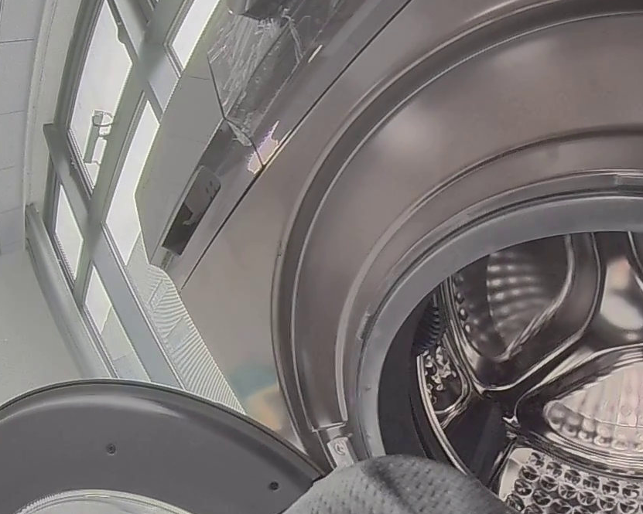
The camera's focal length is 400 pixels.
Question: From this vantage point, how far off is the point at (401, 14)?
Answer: ~16.5 cm

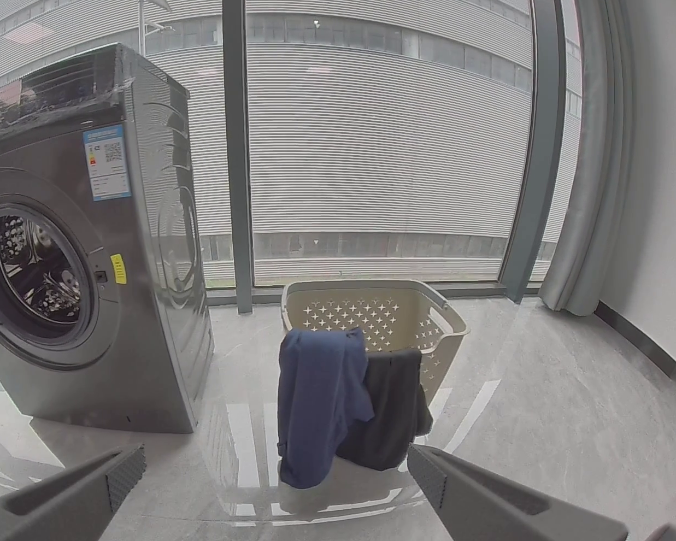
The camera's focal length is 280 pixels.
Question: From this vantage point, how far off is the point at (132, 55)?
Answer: ~30.4 cm

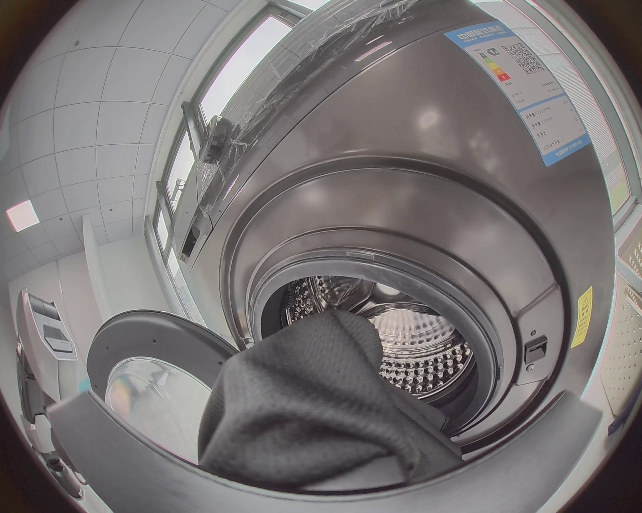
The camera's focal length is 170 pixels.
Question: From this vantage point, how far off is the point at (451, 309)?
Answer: ~10.7 cm

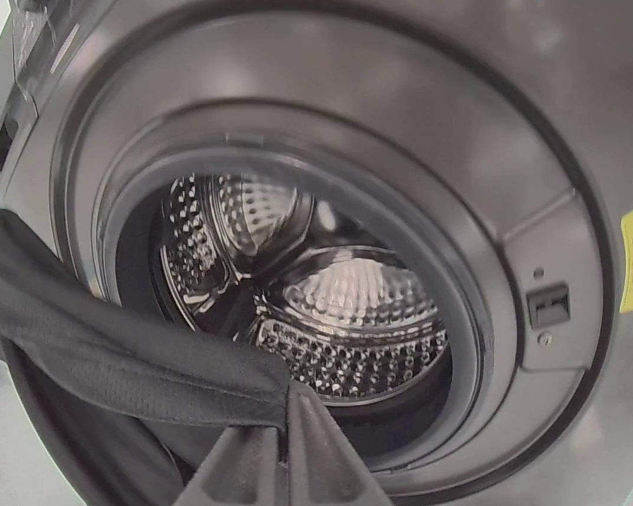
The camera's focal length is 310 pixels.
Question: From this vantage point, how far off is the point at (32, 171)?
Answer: ~22.3 cm

